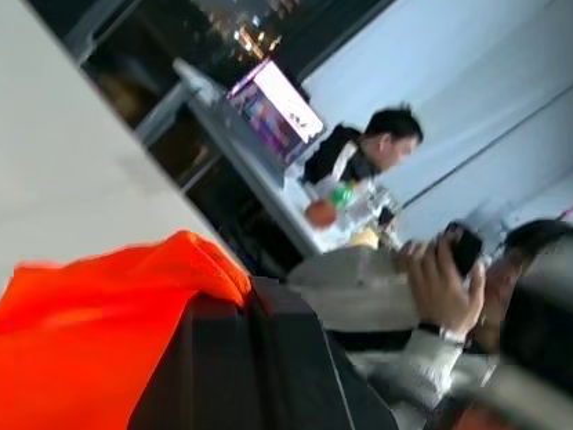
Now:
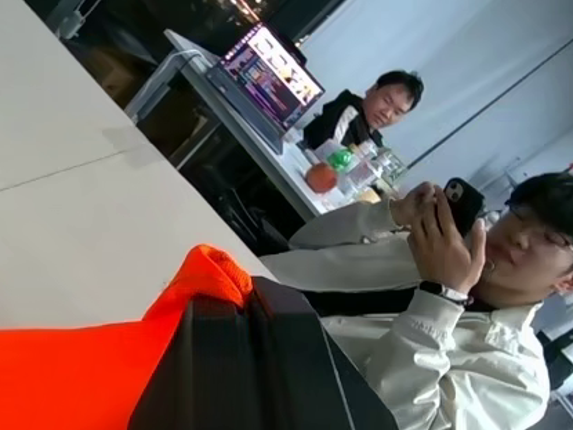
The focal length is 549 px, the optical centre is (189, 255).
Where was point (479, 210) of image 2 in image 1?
[478, 254]
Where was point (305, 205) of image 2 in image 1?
[304, 241]
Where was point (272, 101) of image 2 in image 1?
[275, 137]
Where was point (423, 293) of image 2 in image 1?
[420, 334]
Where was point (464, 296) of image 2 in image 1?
[462, 339]
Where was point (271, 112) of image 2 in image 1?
[273, 147]
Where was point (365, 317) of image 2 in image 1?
[361, 356]
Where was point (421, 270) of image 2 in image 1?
[420, 311]
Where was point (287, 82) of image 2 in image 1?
[290, 118]
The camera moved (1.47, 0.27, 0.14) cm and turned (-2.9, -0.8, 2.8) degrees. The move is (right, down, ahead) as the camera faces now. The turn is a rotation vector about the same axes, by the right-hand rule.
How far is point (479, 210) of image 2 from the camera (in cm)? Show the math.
Match in image 1: (478, 254)
Lens distortion: small
Corrected for the turn = (478, 254) rotated by (2.9, 0.8, -2.8) degrees = (487, 212)
Parallax in x = 487 - 479 = 8 px, too small to triangulate
Estimated depth ~ 77.0 cm
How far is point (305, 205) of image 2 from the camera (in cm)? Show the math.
Match in image 1: (304, 241)
Lens distortion: small
Corrected for the turn = (304, 241) rotated by (2.9, 0.8, -2.8) degrees = (311, 207)
Parallax in x = 311 - 305 = 6 px, too small to triangulate
Estimated depth ~ 137.6 cm
